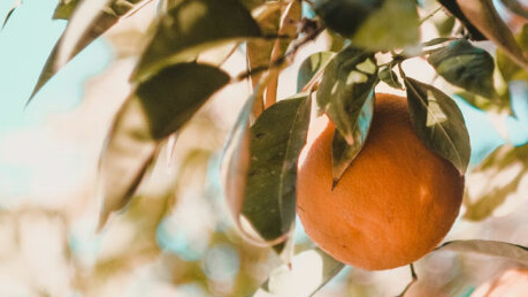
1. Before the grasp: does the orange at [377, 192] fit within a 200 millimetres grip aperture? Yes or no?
Yes.
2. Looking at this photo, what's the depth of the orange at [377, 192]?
~561 millimetres.
